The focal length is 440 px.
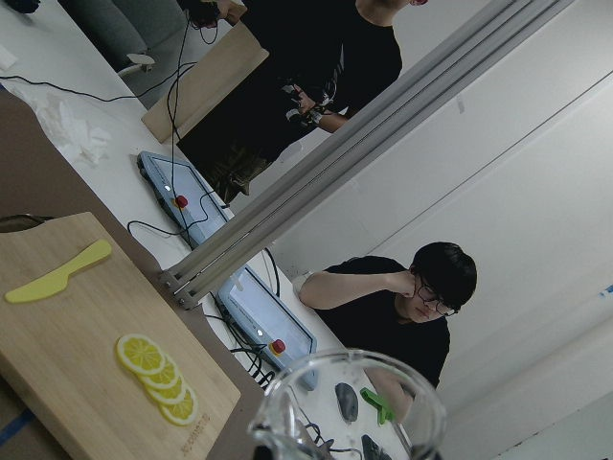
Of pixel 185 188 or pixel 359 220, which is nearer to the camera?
pixel 185 188

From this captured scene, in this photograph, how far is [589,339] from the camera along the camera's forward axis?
2.19 metres

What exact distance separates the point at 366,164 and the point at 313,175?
0.234ft

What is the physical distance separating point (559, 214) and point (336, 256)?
124.2 centimetres

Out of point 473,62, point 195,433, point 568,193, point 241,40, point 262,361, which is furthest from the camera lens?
point 568,193

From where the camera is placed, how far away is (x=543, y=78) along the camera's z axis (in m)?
2.27

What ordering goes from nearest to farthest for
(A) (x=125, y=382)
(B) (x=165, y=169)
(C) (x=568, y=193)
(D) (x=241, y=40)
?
(A) (x=125, y=382)
(B) (x=165, y=169)
(D) (x=241, y=40)
(C) (x=568, y=193)

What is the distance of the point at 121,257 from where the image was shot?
593mm

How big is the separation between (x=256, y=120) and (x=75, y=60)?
57.3 cm

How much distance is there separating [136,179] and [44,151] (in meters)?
0.39

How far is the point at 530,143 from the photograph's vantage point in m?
2.34

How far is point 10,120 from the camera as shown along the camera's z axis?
2.016 ft

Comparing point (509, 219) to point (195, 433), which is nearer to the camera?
point (195, 433)

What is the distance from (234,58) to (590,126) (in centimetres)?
198.9

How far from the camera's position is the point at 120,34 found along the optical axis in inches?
84.07

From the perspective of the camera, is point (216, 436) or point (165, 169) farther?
point (165, 169)

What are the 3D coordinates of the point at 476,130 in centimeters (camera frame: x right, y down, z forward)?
(90.0, -52.1, 236.3)

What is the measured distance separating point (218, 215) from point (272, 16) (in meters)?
0.54

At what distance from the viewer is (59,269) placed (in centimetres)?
48.9

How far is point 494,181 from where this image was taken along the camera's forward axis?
2.41 metres

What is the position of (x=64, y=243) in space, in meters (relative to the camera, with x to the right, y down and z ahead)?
(-0.289, 0.018, 0.526)

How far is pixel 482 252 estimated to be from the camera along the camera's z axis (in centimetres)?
250.4

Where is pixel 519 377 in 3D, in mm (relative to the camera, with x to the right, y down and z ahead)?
(1099, 771, 2294)
